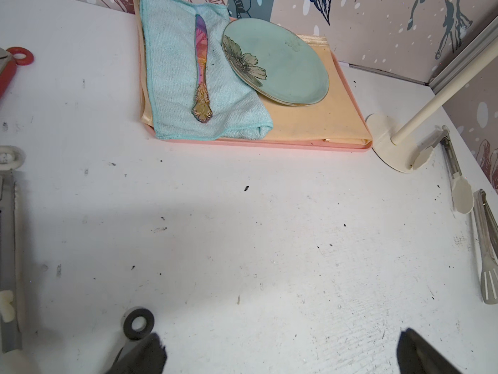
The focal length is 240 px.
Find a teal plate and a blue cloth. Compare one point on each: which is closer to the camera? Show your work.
Teal plate: pixel (270, 57), depth ≈ 43.5 cm
Blue cloth: pixel (241, 119), depth ≈ 30.8 cm
Comparison: 30.8 < 43.5
Closer: blue cloth
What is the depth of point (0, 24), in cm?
27.9
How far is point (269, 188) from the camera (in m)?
0.327
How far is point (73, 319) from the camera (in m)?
0.196
